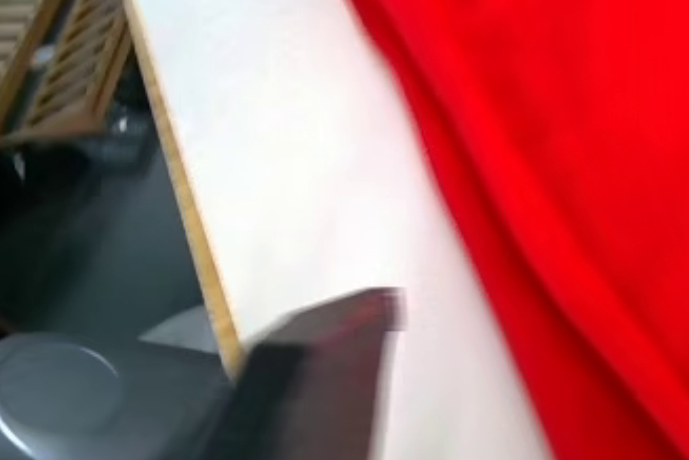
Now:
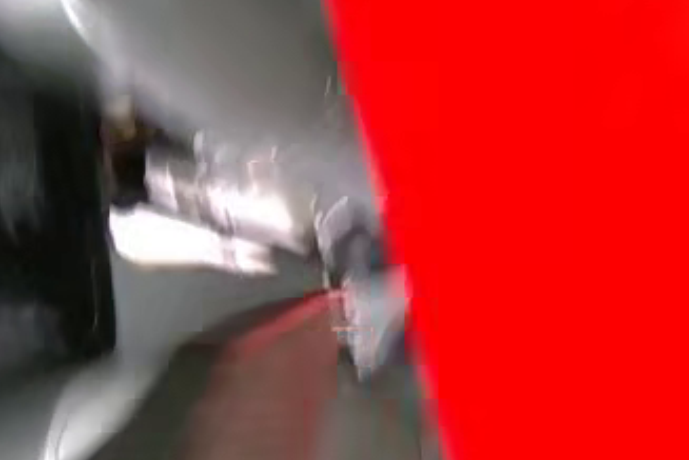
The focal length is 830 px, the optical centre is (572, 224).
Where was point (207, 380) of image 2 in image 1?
on the gripper
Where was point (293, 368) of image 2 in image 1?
on the gripper
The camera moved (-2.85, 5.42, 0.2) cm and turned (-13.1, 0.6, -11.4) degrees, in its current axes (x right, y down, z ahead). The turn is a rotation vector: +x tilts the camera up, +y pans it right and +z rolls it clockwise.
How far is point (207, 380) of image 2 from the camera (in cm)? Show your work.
Match in image 1: it moves with the camera, so can't triangulate
Depth ≈ 7.2 cm
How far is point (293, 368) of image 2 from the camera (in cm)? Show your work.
Match in image 1: it moves with the camera, so can't triangulate
Depth ≈ 8.9 cm
